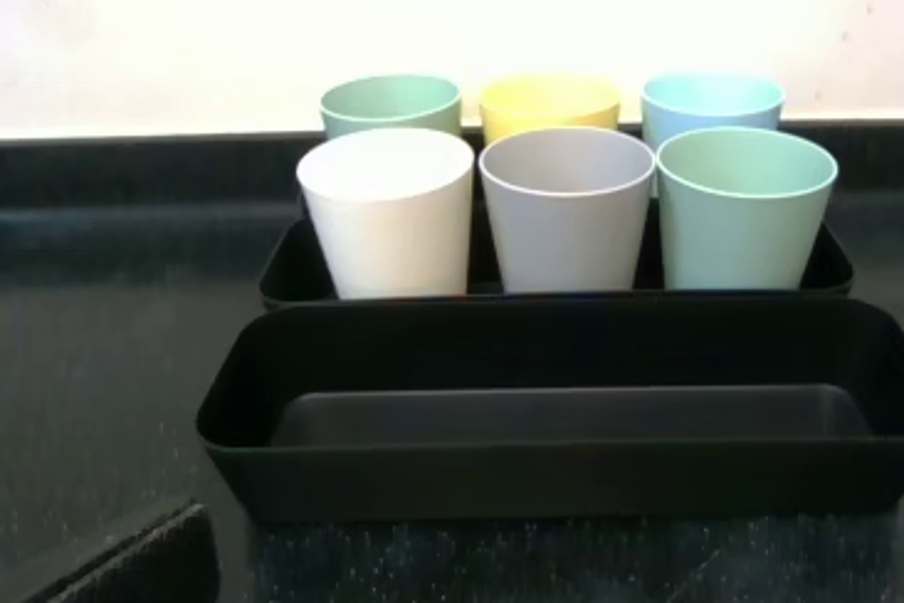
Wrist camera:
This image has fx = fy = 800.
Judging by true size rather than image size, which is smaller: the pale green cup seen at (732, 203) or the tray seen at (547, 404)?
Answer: The pale green cup
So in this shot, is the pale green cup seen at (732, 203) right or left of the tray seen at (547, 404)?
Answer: Right
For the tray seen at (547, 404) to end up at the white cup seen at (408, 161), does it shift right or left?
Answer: Left
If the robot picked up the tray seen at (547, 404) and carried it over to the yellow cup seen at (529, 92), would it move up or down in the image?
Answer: Up
